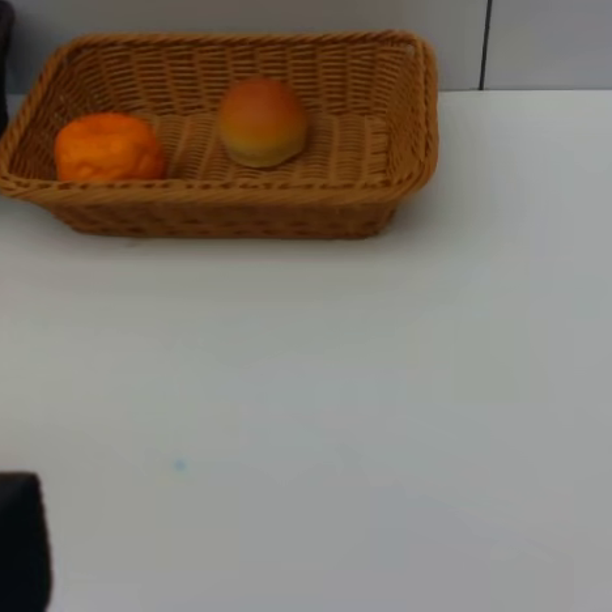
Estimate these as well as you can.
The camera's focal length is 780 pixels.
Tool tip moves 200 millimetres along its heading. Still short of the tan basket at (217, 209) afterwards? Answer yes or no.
yes
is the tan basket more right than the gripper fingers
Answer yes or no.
no
